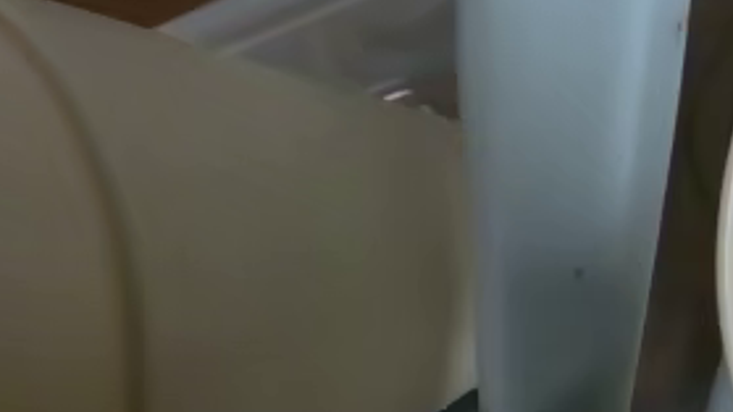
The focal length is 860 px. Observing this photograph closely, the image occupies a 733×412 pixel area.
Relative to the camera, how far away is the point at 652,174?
0.238 feet

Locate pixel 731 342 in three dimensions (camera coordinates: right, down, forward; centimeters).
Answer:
(6.1, 2.3, 13.4)

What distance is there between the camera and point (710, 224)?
0.724ft

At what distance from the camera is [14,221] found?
9.0 cm

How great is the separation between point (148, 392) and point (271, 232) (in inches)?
1.20

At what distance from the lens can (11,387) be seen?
0.086 metres

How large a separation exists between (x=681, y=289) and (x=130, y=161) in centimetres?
17.0

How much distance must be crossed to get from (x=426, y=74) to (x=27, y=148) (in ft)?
0.557

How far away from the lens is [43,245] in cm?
9.2

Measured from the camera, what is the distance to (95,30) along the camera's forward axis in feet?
0.395

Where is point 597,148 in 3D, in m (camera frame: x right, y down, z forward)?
(0.020, -0.005, 0.071)

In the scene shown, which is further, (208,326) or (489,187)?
(208,326)

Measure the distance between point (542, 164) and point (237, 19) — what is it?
0.116m

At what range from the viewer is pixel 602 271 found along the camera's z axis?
75 mm

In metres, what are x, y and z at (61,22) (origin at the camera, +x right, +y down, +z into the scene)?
(-0.037, -0.023, 0.113)

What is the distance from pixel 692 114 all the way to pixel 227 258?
0.153 meters

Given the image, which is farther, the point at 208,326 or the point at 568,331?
the point at 208,326

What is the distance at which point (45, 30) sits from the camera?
0.358 feet

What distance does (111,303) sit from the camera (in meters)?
0.096

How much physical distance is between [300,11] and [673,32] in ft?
0.372
